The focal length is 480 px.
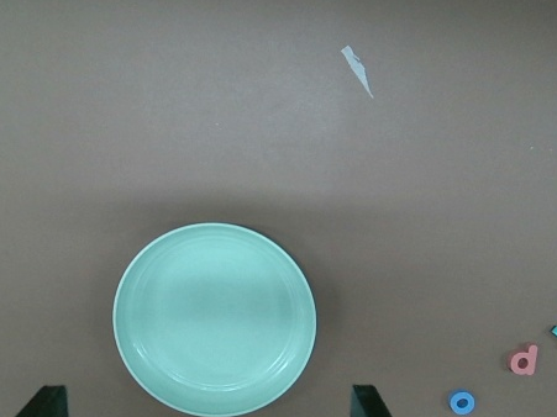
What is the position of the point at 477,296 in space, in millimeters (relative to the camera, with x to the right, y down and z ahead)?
(198, 89, 494)

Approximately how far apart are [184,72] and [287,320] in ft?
0.865

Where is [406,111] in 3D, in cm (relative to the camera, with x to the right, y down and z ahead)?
(12.2, -9.3, 46.8)

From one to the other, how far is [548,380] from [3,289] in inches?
22.48

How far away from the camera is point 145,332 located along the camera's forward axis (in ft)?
1.567

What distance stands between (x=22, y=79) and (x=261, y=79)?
9.14 inches

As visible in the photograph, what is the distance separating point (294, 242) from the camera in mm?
480

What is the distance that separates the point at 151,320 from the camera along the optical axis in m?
0.478

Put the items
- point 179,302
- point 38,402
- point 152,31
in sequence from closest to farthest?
1. point 38,402
2. point 152,31
3. point 179,302

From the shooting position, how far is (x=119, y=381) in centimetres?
49.0

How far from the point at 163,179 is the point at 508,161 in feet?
1.098

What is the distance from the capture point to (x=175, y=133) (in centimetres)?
46.1

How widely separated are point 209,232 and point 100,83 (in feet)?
0.587

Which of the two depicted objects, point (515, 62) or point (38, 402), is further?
point (515, 62)

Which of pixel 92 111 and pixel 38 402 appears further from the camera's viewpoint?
pixel 92 111

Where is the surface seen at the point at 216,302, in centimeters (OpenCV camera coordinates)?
(-6.3, 9.6, 48.1)

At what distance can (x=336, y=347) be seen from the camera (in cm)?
49.4

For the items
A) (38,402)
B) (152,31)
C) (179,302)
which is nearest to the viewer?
(38,402)

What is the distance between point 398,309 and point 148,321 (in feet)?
0.831

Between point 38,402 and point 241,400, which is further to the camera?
point 241,400

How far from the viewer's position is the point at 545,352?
1.653 feet

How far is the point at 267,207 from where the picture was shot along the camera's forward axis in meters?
0.474

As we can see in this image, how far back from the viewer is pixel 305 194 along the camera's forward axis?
0.474 metres
